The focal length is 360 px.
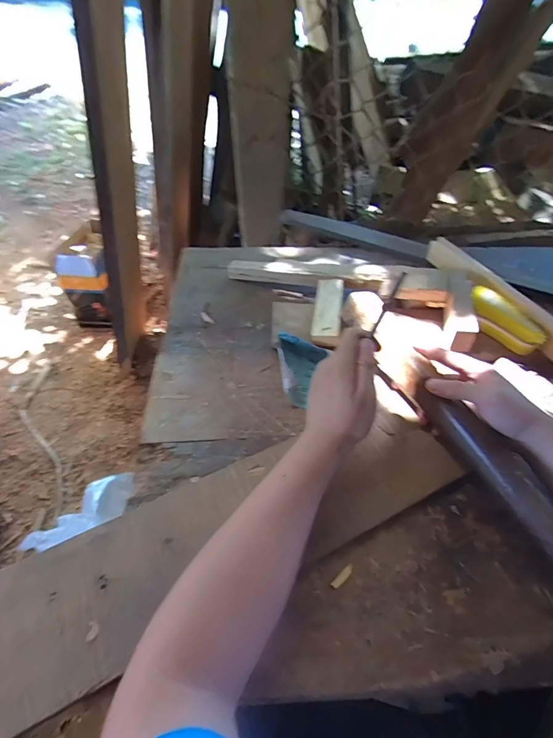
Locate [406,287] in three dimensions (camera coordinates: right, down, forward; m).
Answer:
(0.205, -0.128, 0.568)

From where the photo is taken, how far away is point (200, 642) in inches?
10.21

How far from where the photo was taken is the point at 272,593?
0.294 m

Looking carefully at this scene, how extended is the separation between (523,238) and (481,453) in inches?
29.74

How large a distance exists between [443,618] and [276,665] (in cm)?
15.7

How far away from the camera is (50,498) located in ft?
3.565

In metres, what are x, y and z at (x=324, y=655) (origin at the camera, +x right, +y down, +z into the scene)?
(0.041, 0.248, 0.314)

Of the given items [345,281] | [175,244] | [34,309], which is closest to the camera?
[345,281]

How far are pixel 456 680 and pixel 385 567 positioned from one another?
0.095 m

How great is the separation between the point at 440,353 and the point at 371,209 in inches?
74.33

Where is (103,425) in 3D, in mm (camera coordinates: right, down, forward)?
(-595, 196, 1241)

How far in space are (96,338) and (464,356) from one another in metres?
1.476

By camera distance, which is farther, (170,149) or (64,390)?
(64,390)

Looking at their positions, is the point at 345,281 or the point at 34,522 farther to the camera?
the point at 34,522

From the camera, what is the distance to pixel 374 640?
1.051 feet

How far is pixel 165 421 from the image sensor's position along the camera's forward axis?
463 mm

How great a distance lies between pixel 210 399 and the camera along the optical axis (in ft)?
1.604

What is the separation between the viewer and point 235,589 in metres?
0.290

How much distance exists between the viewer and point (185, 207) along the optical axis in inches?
50.42

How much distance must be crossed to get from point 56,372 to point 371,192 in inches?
75.51

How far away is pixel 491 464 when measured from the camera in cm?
36.9

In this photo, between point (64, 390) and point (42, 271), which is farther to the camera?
point (42, 271)

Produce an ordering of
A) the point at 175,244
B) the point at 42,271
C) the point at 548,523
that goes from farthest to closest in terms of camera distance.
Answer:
the point at 42,271 → the point at 175,244 → the point at 548,523
